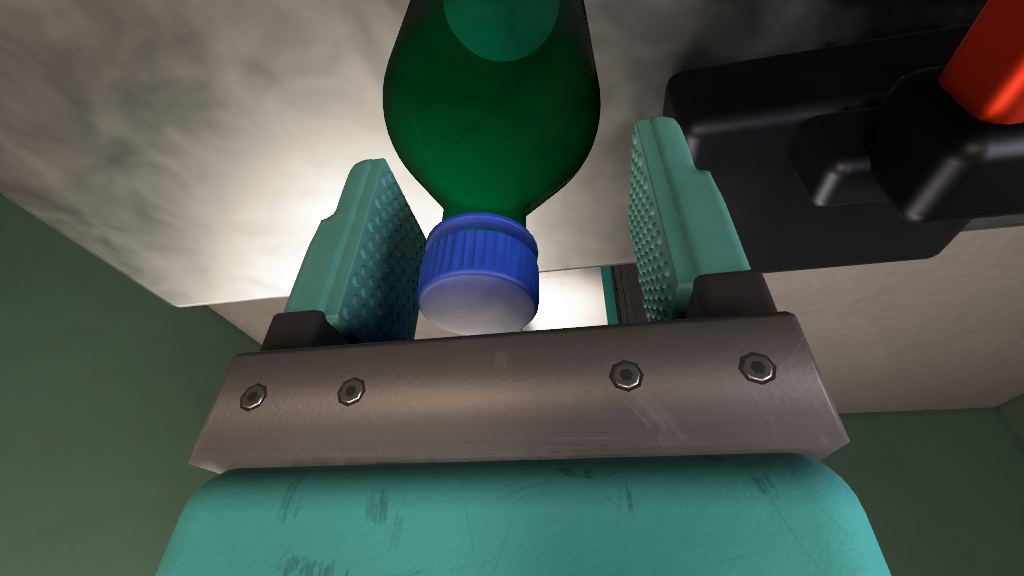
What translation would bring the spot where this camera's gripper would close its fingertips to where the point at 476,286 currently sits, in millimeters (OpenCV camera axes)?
(-9, 28, -38)

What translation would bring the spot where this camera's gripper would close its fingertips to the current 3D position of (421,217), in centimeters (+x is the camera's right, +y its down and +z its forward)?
(-6.5, -2.1, 17.4)

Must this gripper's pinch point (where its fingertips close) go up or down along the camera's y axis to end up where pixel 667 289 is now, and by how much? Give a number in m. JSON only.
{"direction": "down", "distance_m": 0.029}

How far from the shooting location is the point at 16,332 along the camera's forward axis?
133.5cm

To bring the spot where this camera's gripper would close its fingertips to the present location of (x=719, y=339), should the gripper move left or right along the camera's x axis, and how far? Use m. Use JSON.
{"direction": "right", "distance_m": 0.029}

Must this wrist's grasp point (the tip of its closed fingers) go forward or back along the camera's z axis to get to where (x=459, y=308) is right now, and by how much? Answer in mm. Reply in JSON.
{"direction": "back", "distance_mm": 31}

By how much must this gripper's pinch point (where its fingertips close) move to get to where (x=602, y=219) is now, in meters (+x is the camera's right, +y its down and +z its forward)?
(0.062, -0.019, 0.172)

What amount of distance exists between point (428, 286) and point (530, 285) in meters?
0.022

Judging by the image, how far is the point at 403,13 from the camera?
7.69 inches

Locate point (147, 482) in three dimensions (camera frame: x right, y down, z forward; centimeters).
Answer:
(-142.8, 76.2, 168.2)

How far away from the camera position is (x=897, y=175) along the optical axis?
0.145m

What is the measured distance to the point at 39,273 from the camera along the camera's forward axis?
55.33 inches

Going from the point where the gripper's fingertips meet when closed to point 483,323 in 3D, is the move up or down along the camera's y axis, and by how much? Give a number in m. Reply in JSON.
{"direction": "down", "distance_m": 0.037}

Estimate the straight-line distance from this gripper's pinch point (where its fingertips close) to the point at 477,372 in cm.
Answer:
7.4

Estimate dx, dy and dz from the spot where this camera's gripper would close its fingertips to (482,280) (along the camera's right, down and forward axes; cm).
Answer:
(-0.7, 2.7, -4.0)

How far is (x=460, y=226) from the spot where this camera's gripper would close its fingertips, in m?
0.036

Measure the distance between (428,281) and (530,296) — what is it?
0.022 meters

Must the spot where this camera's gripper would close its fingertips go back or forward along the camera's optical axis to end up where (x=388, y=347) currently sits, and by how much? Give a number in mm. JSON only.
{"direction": "back", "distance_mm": 55}

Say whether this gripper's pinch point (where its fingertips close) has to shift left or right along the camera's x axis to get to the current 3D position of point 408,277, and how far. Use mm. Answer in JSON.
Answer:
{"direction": "left", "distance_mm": 32}

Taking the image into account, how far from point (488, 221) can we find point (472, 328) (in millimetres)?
27
